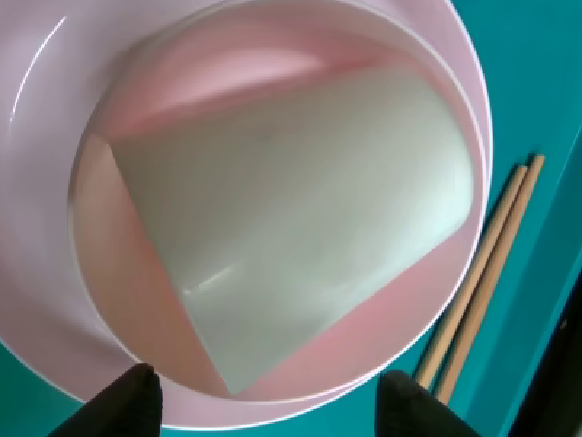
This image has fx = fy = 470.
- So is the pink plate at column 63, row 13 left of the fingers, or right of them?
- left
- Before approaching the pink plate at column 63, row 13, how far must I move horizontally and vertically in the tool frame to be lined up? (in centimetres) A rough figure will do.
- 6 cm to the left and 7 cm up
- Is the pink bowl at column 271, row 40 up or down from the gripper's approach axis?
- up
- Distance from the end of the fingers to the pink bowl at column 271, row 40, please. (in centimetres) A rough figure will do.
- 10 cm
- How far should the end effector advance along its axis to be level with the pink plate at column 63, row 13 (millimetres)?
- 83 mm
